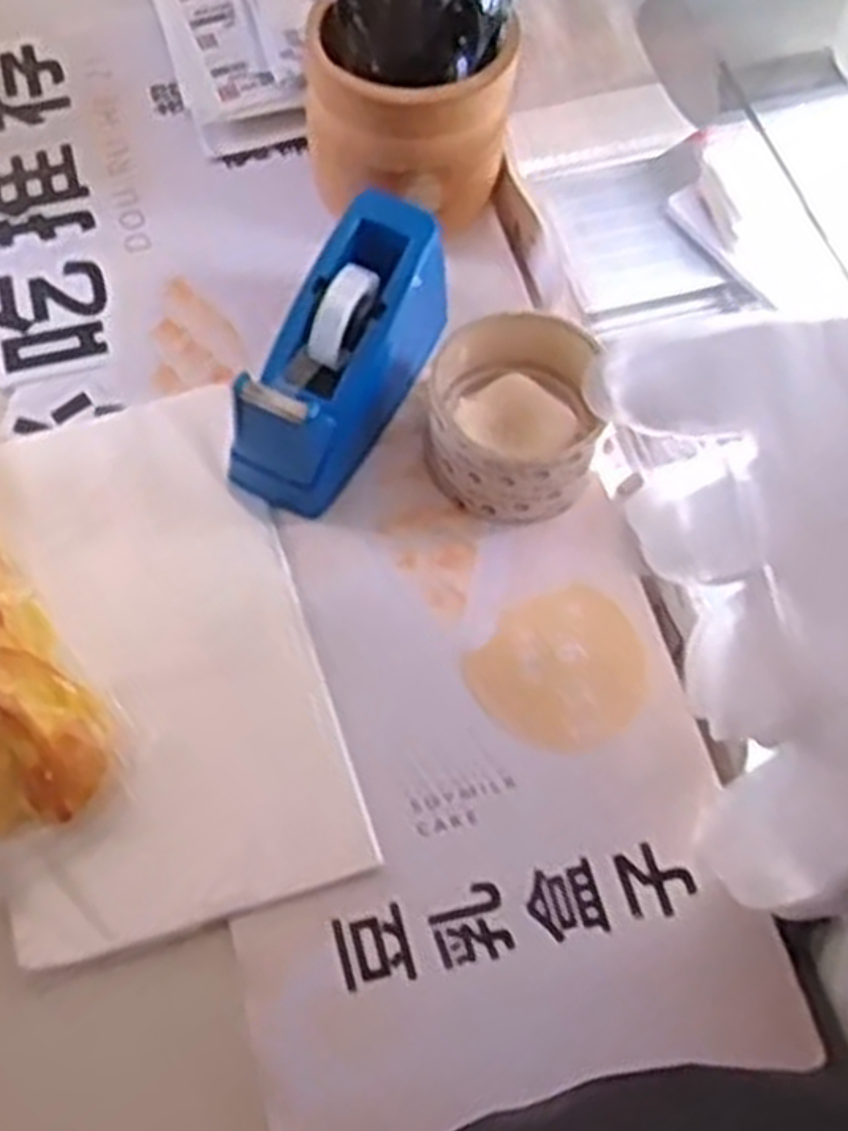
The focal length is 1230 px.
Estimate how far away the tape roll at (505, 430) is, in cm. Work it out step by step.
Edge pixels: (518, 311), (517, 524)
Actual size ≈ 10.0 cm
Size in pixels = sqrt((518 - 517)^2 + (524 - 311)^2) = 213 px
Depth = focal length * actual size / size in pixels = 1230 * 10.0 / 213 = 57.7 cm
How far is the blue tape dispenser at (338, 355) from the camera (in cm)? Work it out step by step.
Edge pixels: (432, 213), (250, 495)
Actual size ≈ 15.5 cm
Size in pixels = sqrt((432 - 250)^2 + (495 - 213)^2) = 336 px
Depth = focal length * actual size / size in pixels = 1230 * 15.5 / 336 = 56.7 cm
